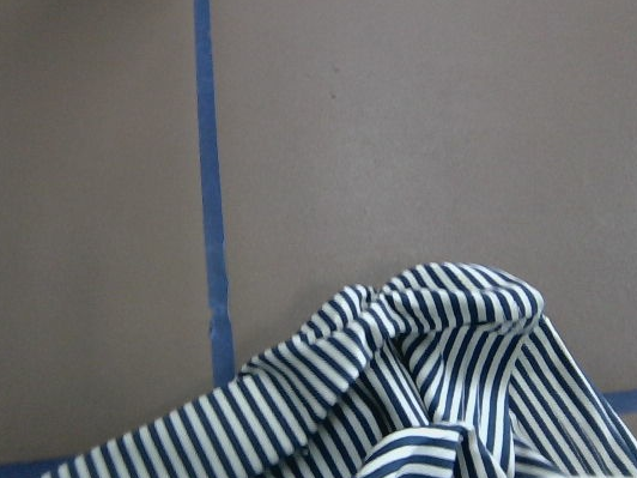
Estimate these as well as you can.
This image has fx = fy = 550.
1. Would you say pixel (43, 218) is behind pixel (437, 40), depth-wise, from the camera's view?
No
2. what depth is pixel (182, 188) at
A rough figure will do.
11 inches
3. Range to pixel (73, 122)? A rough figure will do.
12 inches
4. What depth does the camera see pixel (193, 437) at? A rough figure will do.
8 inches
